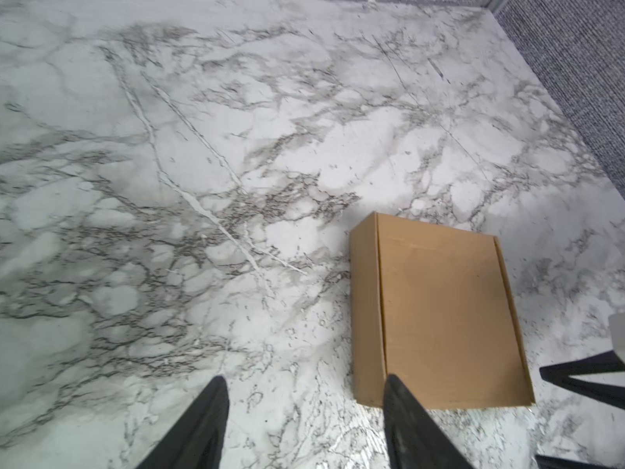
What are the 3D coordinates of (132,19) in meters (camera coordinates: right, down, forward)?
(-0.198, -0.221, 0.283)

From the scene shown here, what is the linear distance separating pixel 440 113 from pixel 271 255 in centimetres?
34.6

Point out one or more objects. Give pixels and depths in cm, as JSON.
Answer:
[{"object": "box", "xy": [441, 312], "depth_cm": 22.7}]

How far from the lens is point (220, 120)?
278 millimetres

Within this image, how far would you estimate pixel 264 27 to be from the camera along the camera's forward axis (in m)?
0.349

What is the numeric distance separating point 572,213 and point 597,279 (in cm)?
10.1

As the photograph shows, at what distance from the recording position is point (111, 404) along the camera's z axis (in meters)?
0.174

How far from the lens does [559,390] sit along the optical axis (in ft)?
1.020

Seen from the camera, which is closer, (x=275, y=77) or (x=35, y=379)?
(x=35, y=379)

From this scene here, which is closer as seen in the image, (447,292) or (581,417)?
(447,292)

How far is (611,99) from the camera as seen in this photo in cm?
54.1

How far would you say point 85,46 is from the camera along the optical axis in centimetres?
25.4

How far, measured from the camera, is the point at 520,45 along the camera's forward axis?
63.0 cm

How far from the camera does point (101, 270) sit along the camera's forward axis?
0.647 ft

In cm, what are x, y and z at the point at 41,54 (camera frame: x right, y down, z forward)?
(-25.4, -15.7, 23.7)

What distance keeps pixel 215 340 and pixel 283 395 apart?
7.0cm

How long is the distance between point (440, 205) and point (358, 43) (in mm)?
262

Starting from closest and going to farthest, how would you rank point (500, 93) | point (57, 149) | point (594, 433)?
point (57, 149) < point (594, 433) < point (500, 93)
